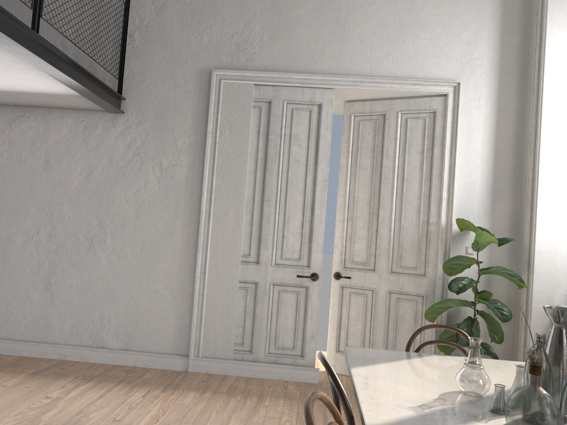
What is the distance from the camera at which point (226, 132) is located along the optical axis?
4.79m

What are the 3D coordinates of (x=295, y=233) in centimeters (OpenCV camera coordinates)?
(12, 16, 475)

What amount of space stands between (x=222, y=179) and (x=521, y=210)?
9.25 feet

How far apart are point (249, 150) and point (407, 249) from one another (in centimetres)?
182

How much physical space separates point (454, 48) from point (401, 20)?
1.90 feet

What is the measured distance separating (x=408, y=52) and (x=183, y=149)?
237 centimetres

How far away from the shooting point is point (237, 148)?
4.78m

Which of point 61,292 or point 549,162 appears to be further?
point 61,292

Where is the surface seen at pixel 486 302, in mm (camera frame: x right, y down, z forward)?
(1670, 704, 4029)

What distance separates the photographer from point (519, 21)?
466 centimetres

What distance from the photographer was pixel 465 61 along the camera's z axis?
15.3 feet

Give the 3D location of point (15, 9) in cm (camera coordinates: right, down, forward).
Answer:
(-273, -211, 499)

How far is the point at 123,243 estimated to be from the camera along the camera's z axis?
481cm

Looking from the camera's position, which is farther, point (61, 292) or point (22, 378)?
point (61, 292)

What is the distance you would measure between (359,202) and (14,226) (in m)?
3.47

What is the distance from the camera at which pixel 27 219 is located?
4884 millimetres

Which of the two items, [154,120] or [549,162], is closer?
[549,162]

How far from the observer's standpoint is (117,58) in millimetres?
4898

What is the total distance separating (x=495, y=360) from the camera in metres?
2.58

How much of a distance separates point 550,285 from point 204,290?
3.09m

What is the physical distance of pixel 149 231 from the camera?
480cm
